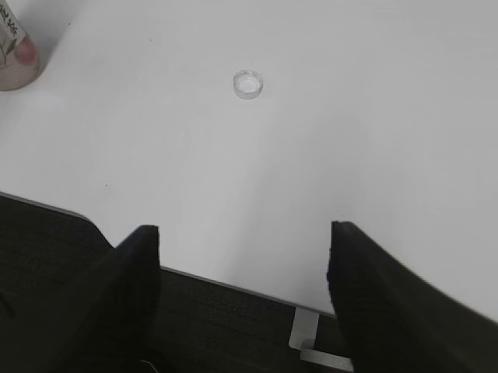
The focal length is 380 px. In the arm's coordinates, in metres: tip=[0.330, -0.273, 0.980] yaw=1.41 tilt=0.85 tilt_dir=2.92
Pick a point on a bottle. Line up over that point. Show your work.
Bottle: pixel (19, 57)
Spot straight below the gripper: (214, 334)
Gap right in the picture ≈ -0.203 m
Gap up in the picture ≈ 0.234 m
Picture right, in the arm's axes = (cos(yaw), sin(yaw)) = (cos(1.41), sin(1.41)) = (0.160, 0.987)
Picture up, in the arm's axes = (-sin(yaw), cos(yaw)) = (-0.987, 0.160)
Move = gap right × picture right + gap up × picture up = -0.203 × (0.160, 0.987) + 0.234 × (-0.987, 0.160) = (-0.263, -0.163) m
Goal = tip + move = (0.330, -0.273) + (-0.263, -0.163) = (0.067, -0.436) m
Distance to move = √((-0.263)² + (-0.163)²) = 0.309 m
Lined up before moving (within 0.02 m)? 0.309 ≥ 0.02, so no
